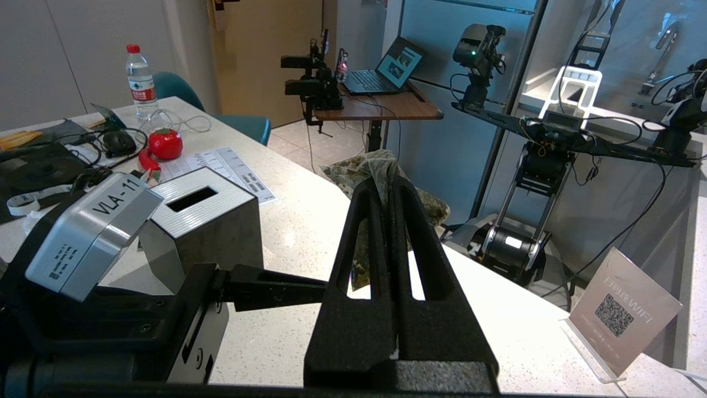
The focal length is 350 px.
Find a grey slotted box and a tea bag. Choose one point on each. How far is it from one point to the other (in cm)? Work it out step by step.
Grey slotted box: at (204, 221), depth ~ 48.8 cm
Tea bag: at (375, 162), depth ~ 12.3 cm
Gap across the image ~ 21.9 cm
Depth gap = 48.8 - 12.3 = 36.5 cm
Distance = sqrt(gap across the image**2 + depth gap**2) = sqrt(21.9**2 + 36.5**2) = 42.6 cm
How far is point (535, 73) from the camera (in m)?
1.408
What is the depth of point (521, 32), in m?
1.352
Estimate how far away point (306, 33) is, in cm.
298.8
